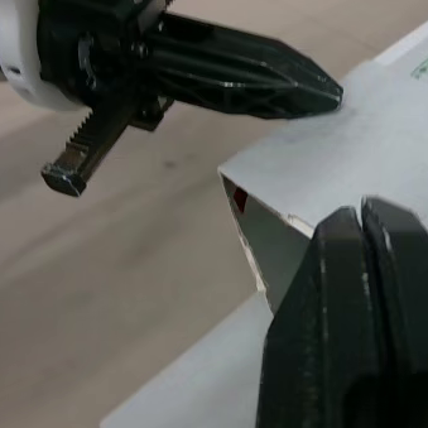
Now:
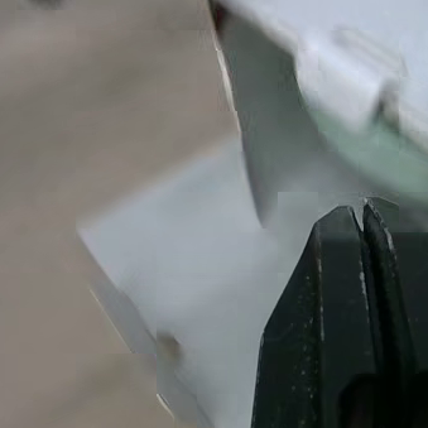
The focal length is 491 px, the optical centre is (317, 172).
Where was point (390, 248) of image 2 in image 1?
on the gripper
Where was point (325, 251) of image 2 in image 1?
on the gripper
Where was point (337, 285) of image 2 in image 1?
on the gripper
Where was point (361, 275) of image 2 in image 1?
on the gripper
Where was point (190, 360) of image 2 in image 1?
out of view
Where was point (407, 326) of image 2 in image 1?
on the gripper
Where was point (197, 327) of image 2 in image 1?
out of view
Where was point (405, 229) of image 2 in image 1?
on the gripper
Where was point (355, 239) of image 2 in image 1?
on the gripper
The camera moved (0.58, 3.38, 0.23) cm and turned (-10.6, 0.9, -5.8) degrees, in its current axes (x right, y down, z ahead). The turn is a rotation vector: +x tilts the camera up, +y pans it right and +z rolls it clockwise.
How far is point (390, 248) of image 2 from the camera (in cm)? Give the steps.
Match in image 1: it moves with the camera, so can't triangulate
Estimated depth: about 7.3 cm
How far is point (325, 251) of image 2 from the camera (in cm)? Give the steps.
Match in image 1: it moves with the camera, so can't triangulate
Estimated depth: about 7.3 cm
